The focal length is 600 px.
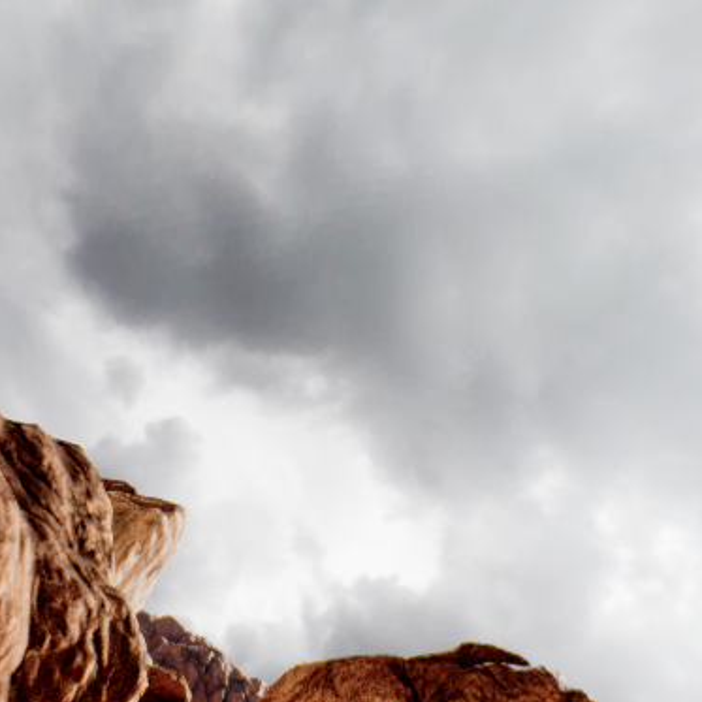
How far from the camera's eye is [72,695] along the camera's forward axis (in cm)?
1515

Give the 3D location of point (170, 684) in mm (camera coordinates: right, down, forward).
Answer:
(-12949, 23741, 40706)

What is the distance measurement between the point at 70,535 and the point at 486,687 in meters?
22.4

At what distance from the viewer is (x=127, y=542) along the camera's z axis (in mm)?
33225

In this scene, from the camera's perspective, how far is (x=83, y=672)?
51.0ft

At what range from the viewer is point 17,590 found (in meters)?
13.9

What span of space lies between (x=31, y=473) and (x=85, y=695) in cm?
678

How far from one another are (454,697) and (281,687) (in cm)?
947

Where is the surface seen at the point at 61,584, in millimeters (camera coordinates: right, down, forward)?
(-8052, 6488, 15690)

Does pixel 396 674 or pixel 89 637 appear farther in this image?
pixel 396 674

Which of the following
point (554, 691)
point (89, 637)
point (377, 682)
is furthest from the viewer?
point (377, 682)

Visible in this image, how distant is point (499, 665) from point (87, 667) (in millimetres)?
23536

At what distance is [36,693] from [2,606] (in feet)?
9.96

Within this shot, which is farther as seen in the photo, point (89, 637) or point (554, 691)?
point (554, 691)

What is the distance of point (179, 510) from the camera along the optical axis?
37.0m

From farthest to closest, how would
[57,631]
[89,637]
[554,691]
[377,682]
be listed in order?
[377,682], [554,691], [89,637], [57,631]

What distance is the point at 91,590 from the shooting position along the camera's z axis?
16813 mm

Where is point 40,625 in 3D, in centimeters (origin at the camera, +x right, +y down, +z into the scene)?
(-820, 726, 1483)

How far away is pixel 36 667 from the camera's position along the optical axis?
1446 centimetres

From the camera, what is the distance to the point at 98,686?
52.8ft

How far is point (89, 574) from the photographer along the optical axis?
1726cm

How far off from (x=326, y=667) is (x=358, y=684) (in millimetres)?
2799
